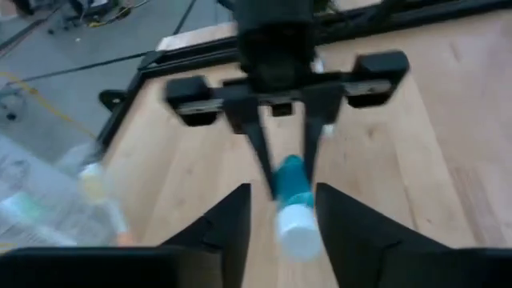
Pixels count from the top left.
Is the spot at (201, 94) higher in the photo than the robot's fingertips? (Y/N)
Y
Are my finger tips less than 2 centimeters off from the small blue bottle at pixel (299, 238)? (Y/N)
N
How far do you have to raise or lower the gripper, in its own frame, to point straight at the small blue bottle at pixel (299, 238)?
3.2 centimeters down
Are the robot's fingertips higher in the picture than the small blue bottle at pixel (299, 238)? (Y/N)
Y
